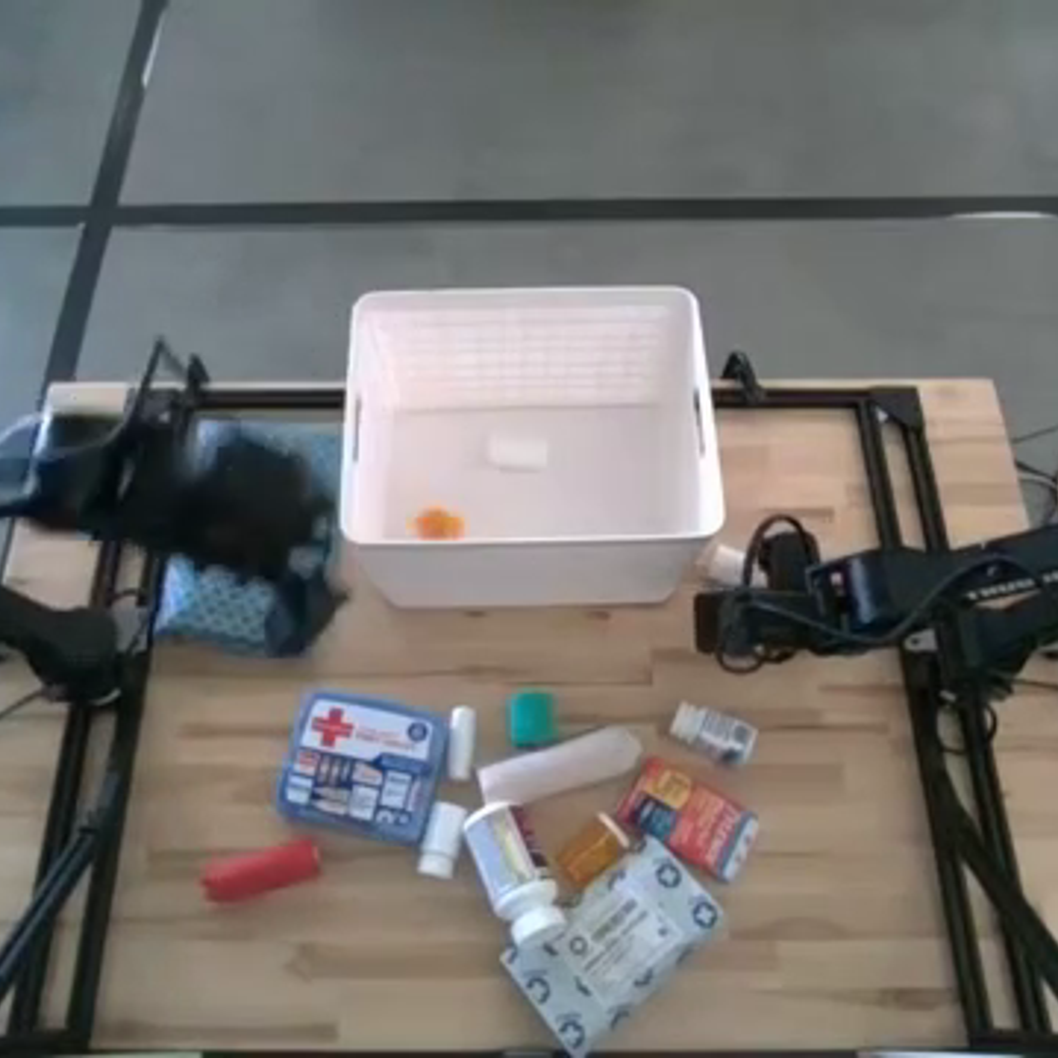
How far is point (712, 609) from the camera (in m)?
0.921
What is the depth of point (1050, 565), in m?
0.709
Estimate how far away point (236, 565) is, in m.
0.684
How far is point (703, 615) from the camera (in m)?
0.923
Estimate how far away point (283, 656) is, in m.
0.681
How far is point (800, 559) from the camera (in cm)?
92.0
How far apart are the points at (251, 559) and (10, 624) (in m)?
0.297
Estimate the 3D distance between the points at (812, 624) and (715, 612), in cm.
12.3
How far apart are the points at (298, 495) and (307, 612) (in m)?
0.085
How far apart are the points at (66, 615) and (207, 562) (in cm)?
31.0
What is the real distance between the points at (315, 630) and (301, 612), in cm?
1.7
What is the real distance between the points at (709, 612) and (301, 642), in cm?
42.6
